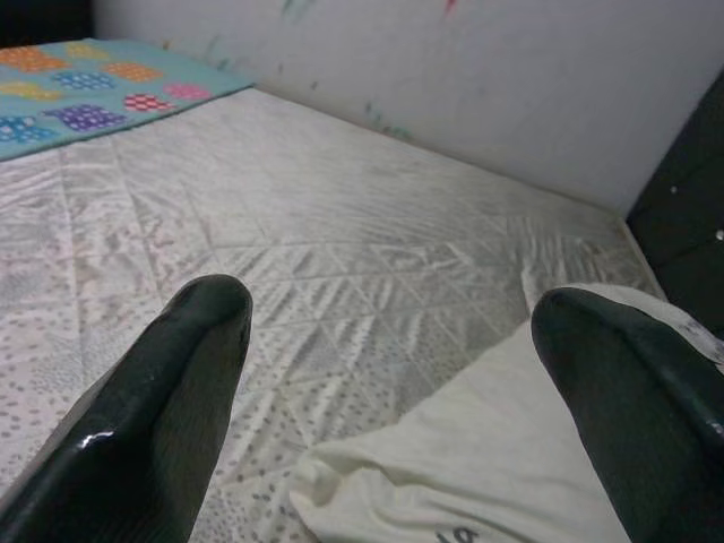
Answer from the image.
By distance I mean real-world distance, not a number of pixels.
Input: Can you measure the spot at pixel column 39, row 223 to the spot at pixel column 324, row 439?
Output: 0.546 metres
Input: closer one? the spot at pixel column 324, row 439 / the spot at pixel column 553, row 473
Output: the spot at pixel column 553, row 473
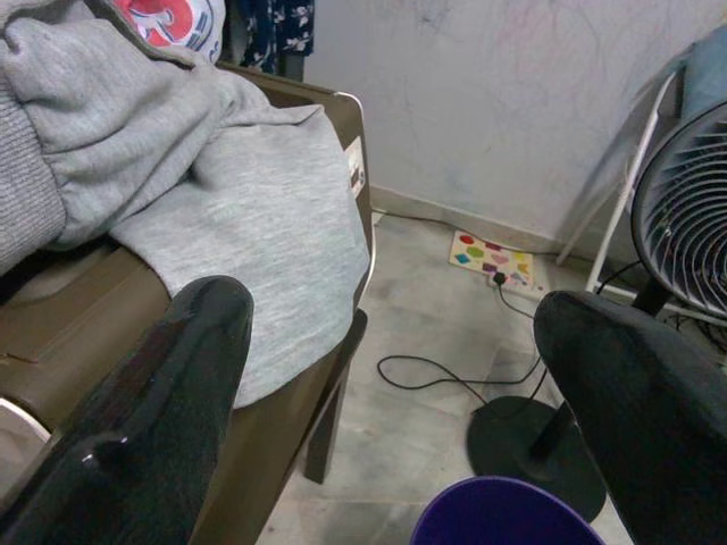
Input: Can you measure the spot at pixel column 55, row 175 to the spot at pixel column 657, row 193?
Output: 0.587 metres
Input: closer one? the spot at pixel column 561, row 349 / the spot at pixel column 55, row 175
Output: the spot at pixel column 561, row 349
